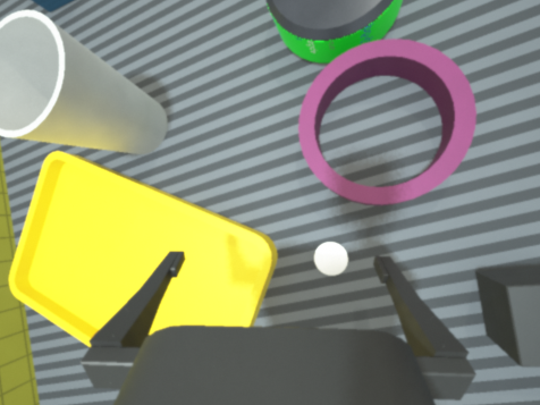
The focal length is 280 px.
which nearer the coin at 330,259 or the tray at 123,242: coin
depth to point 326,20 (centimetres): 16.2
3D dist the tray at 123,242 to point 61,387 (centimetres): 14.8
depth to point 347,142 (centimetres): 18.9
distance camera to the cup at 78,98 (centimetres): 15.3
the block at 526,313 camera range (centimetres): 12.5
